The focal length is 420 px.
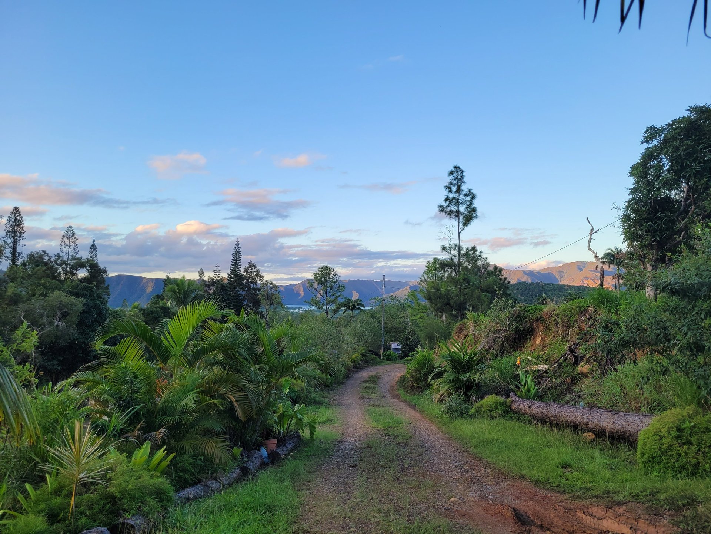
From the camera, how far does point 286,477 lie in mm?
6164

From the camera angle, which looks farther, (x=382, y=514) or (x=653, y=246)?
(x=653, y=246)

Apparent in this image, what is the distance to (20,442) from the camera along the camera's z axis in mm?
4375

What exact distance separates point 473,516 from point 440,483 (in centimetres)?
117

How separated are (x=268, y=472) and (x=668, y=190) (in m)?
17.7

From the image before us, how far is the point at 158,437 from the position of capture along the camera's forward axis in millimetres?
5449

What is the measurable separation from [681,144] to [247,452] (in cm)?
1813

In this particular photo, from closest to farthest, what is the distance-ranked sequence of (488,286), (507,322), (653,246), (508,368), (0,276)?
(508,368) < (507,322) < (653,246) < (0,276) < (488,286)

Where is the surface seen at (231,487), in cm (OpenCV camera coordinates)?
(-165, 293, 566)

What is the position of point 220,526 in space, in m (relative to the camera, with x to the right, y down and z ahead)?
(-1.33, 2.56, 4.19)

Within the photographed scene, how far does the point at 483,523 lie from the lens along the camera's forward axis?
449 centimetres

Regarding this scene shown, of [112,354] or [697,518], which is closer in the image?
[697,518]

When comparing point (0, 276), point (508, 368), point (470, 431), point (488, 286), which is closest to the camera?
point (470, 431)

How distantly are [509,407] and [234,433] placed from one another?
242 inches

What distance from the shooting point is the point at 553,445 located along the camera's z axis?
695 cm

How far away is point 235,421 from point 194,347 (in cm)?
138

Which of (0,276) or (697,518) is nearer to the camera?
(697,518)

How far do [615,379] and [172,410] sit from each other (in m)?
8.16

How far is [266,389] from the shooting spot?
24.5 ft

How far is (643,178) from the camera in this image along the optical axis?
1680 centimetres

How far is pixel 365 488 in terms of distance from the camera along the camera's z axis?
574 cm

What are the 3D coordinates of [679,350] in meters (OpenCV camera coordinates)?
(4.41, 1.14, 5.78)

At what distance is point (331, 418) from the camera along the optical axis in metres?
11.8
